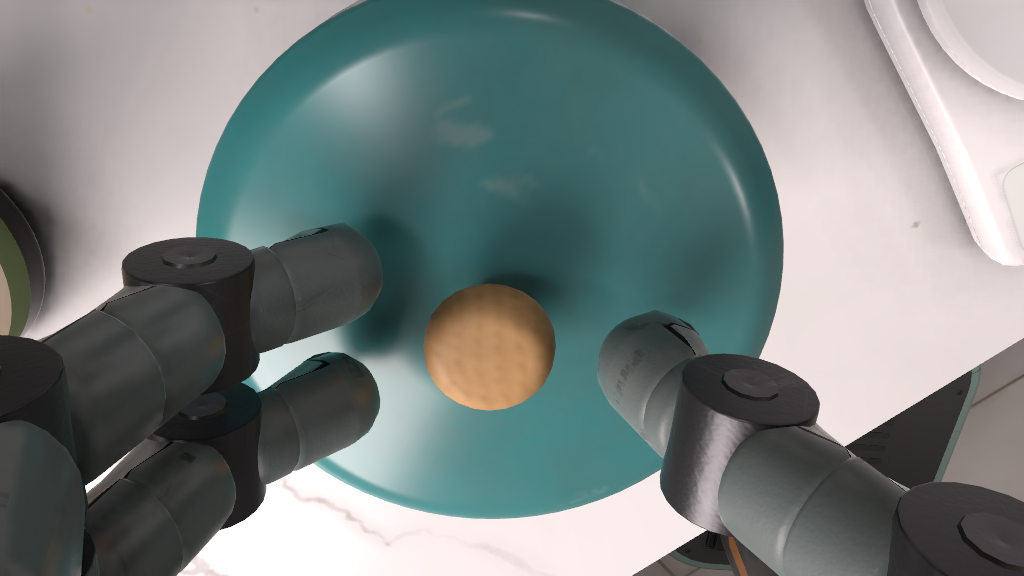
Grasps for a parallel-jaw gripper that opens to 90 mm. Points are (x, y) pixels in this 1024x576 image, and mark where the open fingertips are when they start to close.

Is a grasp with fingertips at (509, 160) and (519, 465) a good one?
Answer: Yes

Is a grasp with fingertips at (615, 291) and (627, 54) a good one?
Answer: No

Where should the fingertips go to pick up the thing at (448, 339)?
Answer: [[489, 152], [494, 473]]

